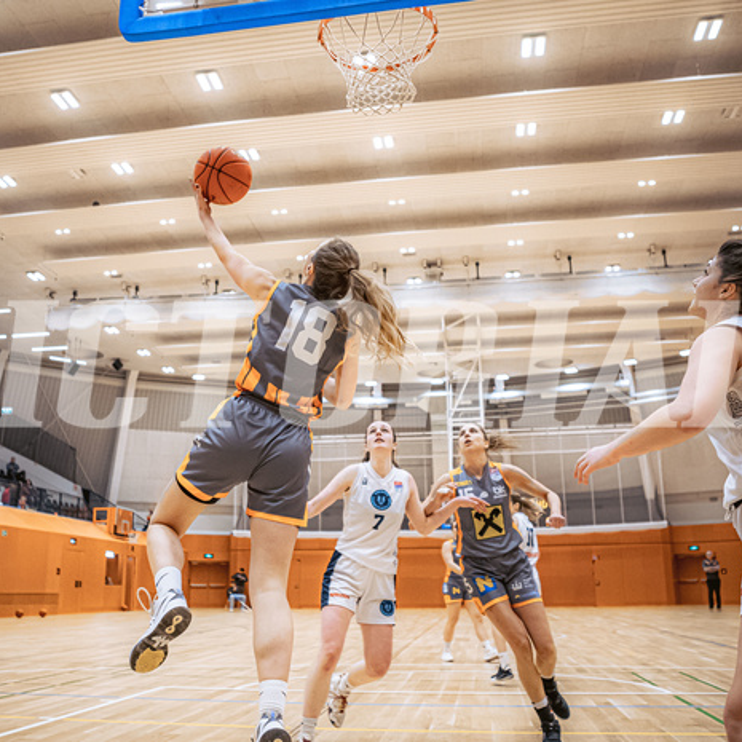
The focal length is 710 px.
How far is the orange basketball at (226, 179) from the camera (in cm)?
317.0
